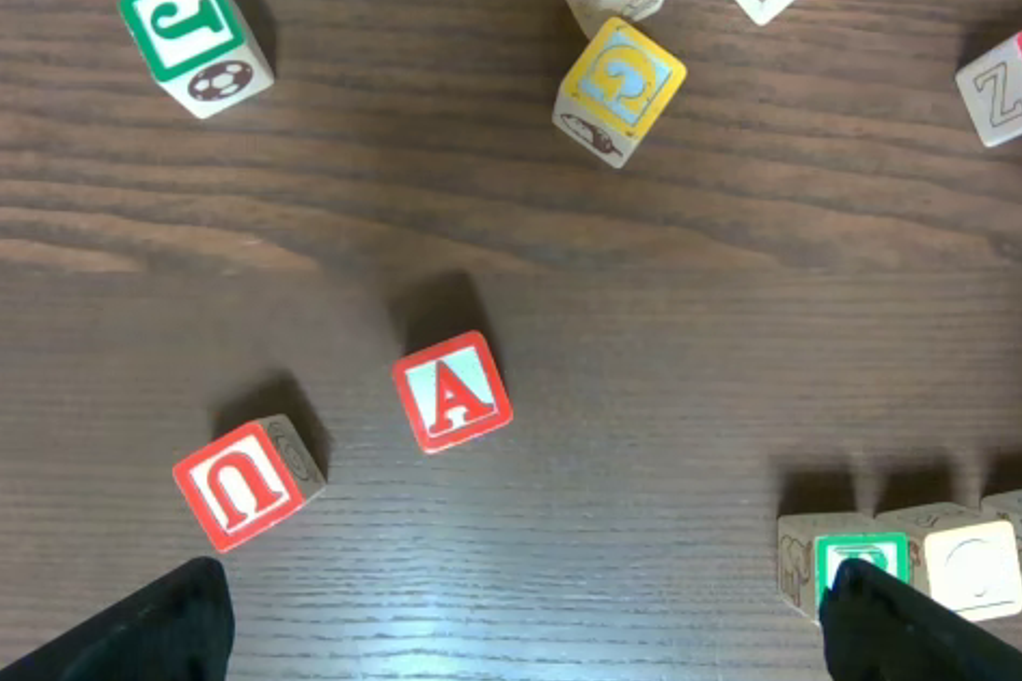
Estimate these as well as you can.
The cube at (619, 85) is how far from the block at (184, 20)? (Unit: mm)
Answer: 134 mm
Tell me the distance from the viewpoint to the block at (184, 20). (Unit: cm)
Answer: That's 21.1 cm.
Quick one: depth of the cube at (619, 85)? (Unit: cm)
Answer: 21.7 cm, roughly.
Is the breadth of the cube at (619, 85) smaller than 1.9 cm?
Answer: No.
